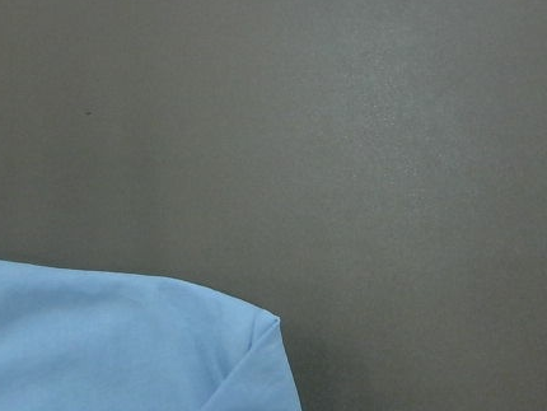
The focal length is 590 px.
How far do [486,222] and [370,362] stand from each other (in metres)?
0.087

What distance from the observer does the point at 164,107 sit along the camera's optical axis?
0.310 meters

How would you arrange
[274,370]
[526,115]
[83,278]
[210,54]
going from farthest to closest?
[210,54] → [526,115] → [83,278] → [274,370]

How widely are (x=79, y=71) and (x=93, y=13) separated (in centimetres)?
4.0

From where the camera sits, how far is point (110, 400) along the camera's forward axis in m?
0.256

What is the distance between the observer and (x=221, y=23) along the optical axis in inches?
12.96

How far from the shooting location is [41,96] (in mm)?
316

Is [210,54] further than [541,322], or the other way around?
[210,54]

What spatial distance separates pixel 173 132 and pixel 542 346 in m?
0.201

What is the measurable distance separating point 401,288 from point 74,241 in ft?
0.513

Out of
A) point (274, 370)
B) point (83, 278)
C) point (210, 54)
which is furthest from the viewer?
point (210, 54)

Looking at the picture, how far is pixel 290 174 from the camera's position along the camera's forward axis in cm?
29.3

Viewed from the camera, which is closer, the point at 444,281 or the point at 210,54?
the point at 444,281

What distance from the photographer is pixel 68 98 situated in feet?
1.033

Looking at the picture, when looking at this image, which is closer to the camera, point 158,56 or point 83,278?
point 83,278

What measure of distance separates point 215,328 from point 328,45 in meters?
0.164

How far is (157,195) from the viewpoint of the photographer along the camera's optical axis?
0.292 m

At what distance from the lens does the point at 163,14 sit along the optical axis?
1.093 ft

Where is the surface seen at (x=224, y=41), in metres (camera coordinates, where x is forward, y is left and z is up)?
(0.325, 0.027, 0.091)

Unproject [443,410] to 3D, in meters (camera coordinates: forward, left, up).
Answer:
(0.249, -0.071, -0.086)

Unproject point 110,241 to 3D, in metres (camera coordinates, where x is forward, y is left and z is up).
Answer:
(0.284, 0.079, -0.017)

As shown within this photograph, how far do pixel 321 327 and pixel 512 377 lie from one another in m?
0.083

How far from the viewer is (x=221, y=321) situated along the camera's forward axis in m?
0.265
